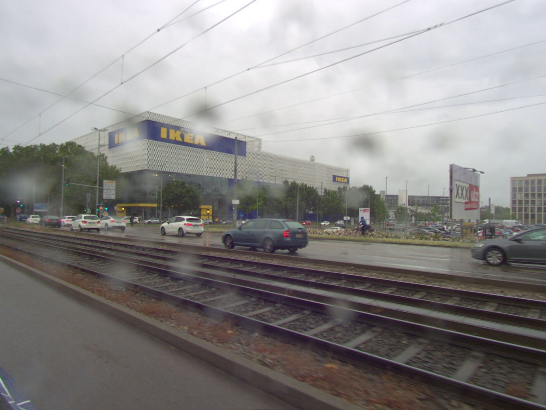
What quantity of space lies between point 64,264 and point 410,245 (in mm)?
20439

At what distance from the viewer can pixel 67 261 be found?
533 inches

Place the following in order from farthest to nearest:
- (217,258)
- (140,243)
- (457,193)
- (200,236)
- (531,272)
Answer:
(457,193)
(200,236)
(140,243)
(217,258)
(531,272)

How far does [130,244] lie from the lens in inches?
814

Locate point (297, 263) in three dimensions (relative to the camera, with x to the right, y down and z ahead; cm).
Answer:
(83, 200, 1195)

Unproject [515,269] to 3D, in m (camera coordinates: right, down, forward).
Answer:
(8.17, 2.11, 11.69)

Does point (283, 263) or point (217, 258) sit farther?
point (217, 258)

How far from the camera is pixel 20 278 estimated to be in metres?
7.85

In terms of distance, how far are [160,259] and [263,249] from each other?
4420mm

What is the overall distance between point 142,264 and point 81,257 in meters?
3.81

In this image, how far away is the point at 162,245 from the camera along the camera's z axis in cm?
1822

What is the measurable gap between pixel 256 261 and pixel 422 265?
607cm

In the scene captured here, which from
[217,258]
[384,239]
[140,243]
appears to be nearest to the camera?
[217,258]

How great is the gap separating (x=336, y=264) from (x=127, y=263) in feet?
25.0

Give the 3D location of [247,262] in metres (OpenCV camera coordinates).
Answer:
(-0.95, 2.11, 12.74)

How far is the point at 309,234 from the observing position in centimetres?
1315

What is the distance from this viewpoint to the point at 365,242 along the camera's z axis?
2589 centimetres

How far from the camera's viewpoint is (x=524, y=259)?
11393 millimetres

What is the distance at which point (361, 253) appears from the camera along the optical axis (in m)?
17.7

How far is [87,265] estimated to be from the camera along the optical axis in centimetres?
1243

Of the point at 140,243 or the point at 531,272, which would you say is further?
the point at 140,243

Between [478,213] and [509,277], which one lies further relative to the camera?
[478,213]

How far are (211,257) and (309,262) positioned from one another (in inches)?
195
